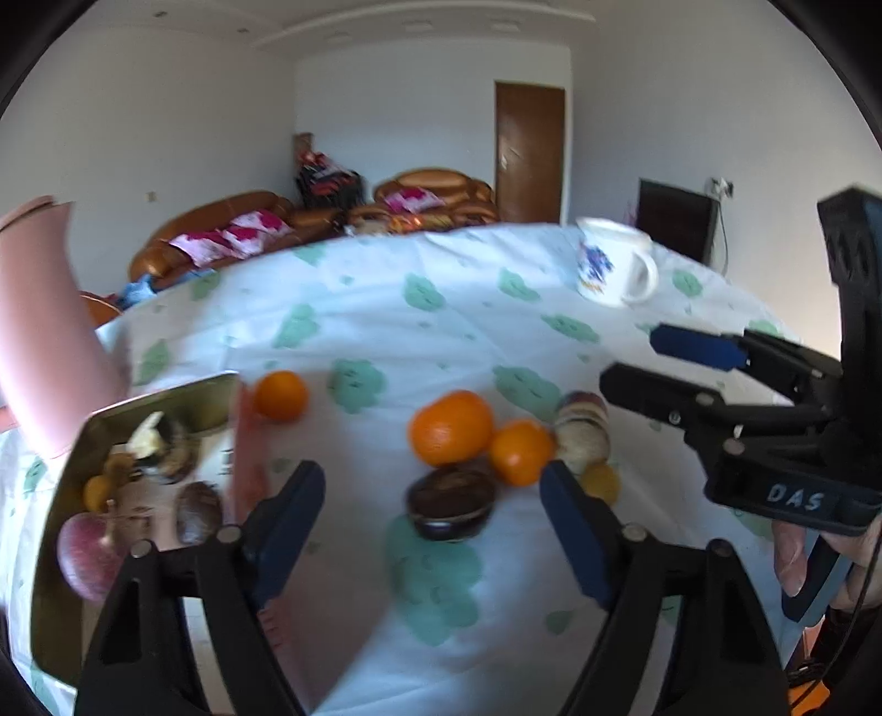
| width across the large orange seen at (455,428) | 4.6cm |
